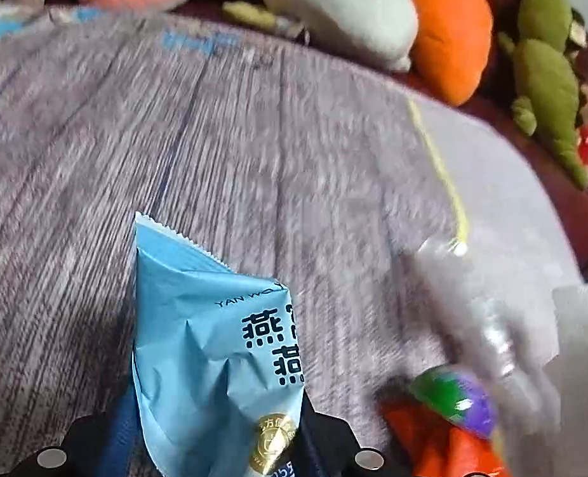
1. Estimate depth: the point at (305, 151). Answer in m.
Approx. 0.313 meters
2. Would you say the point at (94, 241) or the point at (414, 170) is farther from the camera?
The point at (414, 170)
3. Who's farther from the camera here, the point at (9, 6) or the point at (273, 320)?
The point at (9, 6)
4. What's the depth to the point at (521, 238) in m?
Approx. 0.378 meters
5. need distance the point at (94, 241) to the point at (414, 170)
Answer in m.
Approx. 0.288 meters
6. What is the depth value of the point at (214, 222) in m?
Approx. 0.233 meters
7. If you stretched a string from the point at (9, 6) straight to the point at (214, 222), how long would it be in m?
Approx. 0.420 meters
